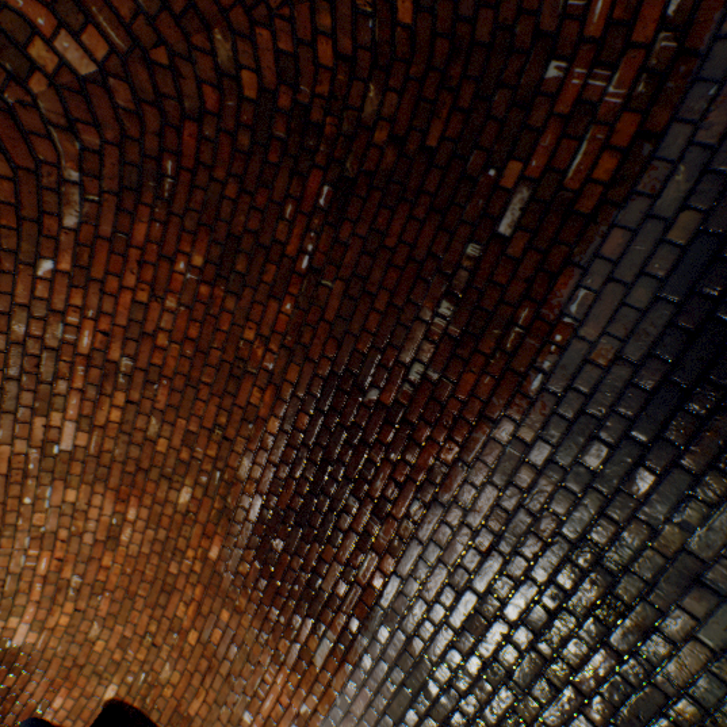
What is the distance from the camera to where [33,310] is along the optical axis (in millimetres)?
2622

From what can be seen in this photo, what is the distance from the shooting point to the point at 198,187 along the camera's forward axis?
2.54 m

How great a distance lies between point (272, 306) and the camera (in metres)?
2.75

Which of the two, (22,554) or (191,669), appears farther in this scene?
(191,669)

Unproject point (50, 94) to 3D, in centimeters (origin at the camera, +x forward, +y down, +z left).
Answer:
(213, -139, 161)

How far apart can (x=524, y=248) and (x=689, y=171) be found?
2.09ft

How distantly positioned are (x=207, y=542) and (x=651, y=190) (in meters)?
3.58

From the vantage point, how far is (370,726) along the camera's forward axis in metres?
2.78

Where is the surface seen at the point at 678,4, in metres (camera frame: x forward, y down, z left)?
(1.59, -1.29, -1.13)

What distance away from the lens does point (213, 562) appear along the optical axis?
3445 millimetres

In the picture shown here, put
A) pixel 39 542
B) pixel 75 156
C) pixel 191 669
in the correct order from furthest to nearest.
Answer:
pixel 191 669 > pixel 39 542 > pixel 75 156

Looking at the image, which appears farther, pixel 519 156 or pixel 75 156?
pixel 75 156

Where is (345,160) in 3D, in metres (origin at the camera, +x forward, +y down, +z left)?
(2.42, -1.15, 0.10)

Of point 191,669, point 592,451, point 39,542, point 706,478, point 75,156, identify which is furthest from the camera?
point 191,669

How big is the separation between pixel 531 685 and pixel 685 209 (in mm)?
2228

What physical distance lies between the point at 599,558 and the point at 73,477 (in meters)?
3.48

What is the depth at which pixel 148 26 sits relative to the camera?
2.06m

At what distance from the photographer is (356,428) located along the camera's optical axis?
269 cm

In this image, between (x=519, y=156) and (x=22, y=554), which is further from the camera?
(x=22, y=554)

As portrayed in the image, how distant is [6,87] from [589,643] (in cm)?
380

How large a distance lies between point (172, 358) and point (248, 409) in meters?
0.63

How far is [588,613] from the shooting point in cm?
199

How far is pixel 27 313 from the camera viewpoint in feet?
8.59
